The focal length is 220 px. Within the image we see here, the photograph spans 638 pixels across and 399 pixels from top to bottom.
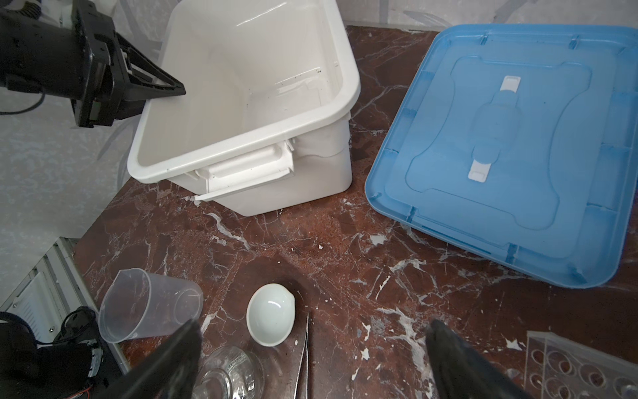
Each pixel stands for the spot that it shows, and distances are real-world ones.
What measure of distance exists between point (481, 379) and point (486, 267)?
23.7cm

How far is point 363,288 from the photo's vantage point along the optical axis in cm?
27.9

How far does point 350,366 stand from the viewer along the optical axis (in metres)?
0.25

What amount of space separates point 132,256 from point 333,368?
1.334ft

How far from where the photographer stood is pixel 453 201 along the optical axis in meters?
0.28

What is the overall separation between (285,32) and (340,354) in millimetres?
466

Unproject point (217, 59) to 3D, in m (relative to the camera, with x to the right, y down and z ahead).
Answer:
(-0.166, -0.238, 0.402)

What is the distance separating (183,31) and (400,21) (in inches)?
16.18

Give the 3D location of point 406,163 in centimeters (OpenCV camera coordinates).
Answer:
(13.6, -4.9, 31.6)

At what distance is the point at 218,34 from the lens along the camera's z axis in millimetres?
383

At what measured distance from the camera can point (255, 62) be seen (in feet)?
1.41

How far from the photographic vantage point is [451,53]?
36.5 centimetres

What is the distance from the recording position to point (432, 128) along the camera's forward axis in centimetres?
32.5

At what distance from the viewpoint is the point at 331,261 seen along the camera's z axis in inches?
11.96

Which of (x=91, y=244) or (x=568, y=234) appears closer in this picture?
(x=568, y=234)

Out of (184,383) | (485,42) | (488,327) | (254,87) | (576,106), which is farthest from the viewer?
(254,87)

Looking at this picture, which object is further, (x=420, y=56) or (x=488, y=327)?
(x=420, y=56)
